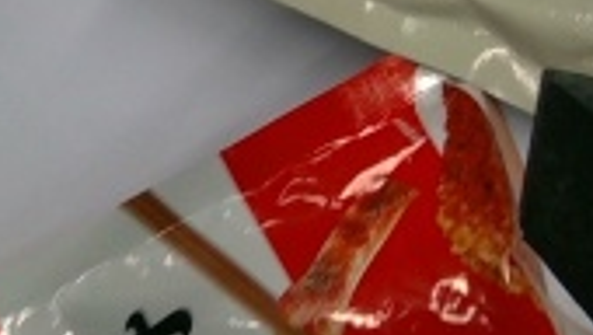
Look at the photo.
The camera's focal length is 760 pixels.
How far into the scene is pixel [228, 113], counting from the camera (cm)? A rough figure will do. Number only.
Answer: 18
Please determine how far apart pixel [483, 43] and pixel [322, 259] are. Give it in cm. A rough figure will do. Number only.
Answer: 6
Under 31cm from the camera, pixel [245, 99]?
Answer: yes
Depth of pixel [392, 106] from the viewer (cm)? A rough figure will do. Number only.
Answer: 16
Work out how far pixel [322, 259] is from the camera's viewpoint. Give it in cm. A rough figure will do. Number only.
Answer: 15
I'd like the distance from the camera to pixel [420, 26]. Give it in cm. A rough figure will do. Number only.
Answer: 17
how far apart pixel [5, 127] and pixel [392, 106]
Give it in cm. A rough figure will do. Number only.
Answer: 9
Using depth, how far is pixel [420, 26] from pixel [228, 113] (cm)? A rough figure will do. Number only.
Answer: 5
